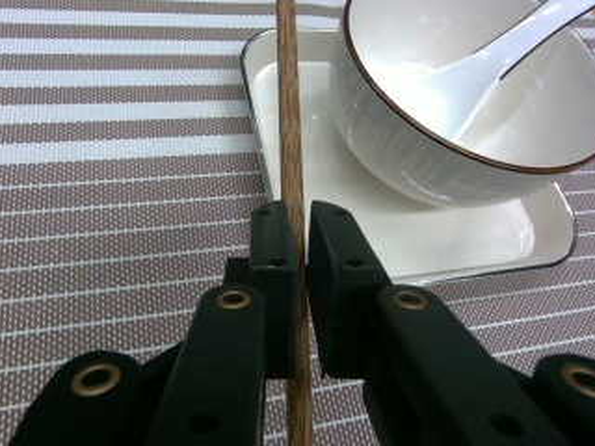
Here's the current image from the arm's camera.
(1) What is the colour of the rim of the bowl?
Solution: Reddish brown
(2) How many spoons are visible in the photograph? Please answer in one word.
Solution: One
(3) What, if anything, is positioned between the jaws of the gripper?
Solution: A long, thin brown stick with a wood-like grain is between the jaws.
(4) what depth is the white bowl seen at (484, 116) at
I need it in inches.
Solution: approx. 8.4 inches
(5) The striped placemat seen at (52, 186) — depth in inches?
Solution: approx. 6.5 inches
